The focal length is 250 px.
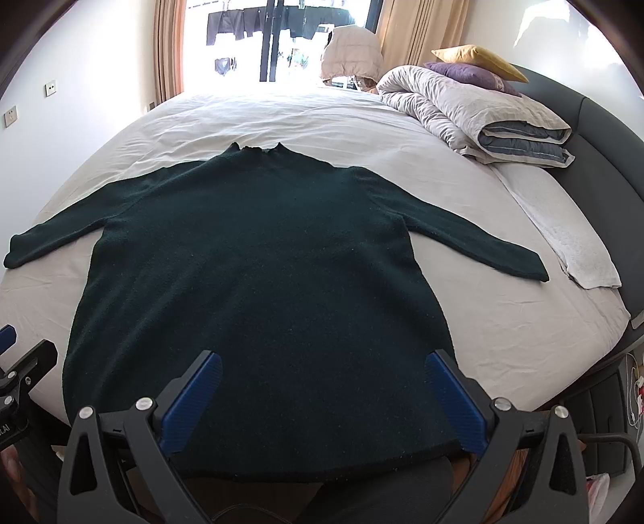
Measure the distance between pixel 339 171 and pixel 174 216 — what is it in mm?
257

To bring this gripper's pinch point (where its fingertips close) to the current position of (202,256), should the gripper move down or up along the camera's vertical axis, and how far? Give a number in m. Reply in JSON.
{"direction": "up", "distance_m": 0.060}

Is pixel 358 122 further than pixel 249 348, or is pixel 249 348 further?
pixel 358 122

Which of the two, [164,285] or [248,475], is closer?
[248,475]

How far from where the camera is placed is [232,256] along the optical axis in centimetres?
23.3

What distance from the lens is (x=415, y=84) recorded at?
791 mm

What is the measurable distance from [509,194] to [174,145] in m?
0.907

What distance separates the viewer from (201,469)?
0.371ft

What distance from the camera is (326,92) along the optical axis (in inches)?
38.05

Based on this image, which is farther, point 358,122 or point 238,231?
point 358,122

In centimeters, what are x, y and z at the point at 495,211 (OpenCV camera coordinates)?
(39.1, -15.4, 44.8)

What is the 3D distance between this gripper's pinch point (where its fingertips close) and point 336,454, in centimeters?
7.5

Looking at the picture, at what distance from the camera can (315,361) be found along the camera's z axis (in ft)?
0.570

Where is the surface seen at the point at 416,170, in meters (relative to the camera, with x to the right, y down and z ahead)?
(0.210, -0.243, 0.486)

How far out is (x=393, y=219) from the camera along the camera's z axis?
0.288m

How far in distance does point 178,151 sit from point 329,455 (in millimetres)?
591

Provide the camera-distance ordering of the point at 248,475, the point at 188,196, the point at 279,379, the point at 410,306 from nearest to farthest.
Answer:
the point at 248,475 → the point at 279,379 → the point at 410,306 → the point at 188,196

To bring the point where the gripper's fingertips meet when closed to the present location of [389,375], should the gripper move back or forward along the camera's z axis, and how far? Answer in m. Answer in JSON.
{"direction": "forward", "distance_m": 0.040}

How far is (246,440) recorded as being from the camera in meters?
0.132

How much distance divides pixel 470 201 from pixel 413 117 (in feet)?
2.313

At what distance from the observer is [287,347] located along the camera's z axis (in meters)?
0.179

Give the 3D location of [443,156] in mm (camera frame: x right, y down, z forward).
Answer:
(347, -352, 585)

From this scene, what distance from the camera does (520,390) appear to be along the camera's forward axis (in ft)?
0.627

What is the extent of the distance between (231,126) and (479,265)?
0.643 m

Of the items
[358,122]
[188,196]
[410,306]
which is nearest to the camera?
[410,306]

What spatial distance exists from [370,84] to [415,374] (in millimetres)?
2138

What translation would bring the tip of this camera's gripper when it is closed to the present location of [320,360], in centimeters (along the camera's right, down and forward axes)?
(-0.2, 2.2, 4.5)
